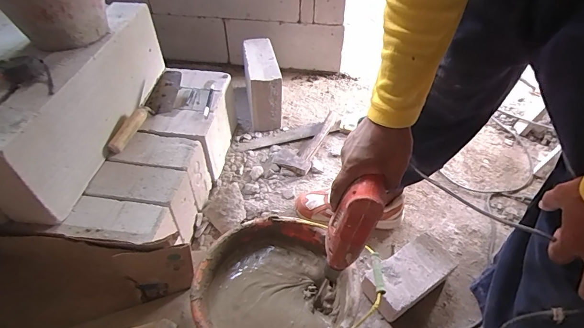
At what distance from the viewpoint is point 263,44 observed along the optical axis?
1162 millimetres

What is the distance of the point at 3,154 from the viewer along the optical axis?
519 millimetres

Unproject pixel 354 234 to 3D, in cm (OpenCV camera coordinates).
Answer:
(8.5, 9.5, 44.9)

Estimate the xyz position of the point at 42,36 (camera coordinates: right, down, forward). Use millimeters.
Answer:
(-529, -271, 707)

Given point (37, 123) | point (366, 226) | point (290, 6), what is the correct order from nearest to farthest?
point (366, 226) → point (37, 123) → point (290, 6)

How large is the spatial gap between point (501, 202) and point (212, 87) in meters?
0.89

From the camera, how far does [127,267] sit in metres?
0.63

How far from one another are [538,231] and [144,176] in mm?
736

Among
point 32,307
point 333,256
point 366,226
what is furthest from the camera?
point 32,307

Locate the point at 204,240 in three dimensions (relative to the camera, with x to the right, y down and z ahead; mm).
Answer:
(-222, 193, 840)

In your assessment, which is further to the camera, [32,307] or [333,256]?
[32,307]

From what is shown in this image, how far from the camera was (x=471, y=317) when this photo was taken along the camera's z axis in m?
0.73

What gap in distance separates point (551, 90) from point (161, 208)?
669mm

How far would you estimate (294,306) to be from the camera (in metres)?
0.61

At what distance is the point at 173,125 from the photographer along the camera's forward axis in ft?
2.84

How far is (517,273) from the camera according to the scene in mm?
519

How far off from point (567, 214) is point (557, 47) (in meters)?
0.19

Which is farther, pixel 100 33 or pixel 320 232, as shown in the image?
pixel 100 33

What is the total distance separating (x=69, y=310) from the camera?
702 millimetres

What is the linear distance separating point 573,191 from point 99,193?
0.80m

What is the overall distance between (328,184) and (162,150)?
0.47 m

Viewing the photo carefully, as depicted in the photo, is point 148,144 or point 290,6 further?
point 290,6

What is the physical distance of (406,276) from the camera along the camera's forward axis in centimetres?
71.6
